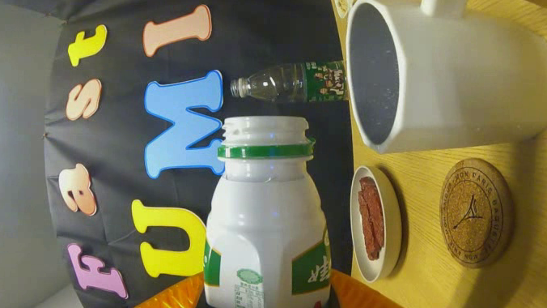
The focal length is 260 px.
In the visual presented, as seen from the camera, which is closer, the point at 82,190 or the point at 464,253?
the point at 464,253

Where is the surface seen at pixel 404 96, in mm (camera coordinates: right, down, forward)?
(37, -19, 67)

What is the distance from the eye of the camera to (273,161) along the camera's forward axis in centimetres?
9.8

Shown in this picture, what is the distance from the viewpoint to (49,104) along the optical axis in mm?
910

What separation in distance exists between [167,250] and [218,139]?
1.549 ft

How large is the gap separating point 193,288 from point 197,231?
29.18 inches

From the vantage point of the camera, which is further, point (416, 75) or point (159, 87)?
point (159, 87)

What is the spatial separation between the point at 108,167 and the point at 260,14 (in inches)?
32.34

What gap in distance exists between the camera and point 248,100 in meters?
0.774

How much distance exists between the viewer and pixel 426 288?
20.1 cm

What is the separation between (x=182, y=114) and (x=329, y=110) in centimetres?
45.5

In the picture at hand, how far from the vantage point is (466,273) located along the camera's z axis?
137 mm

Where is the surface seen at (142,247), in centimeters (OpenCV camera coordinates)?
(-47.4, 38.4, 82.2)

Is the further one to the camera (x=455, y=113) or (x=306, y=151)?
(x=306, y=151)

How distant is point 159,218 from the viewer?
81.4 cm

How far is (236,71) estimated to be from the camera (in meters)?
0.776

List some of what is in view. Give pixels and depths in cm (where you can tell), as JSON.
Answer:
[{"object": "round cork coaster", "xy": [476, 212], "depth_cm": 13.1}, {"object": "white cup", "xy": [458, 77], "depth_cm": 6.4}, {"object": "small white dish", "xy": [375, 223], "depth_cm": 33.5}, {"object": "clear plastic bottle", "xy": [292, 82]}, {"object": "white bottle", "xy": [266, 252], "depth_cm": 8.9}]

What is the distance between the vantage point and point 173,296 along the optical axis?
0.320ft
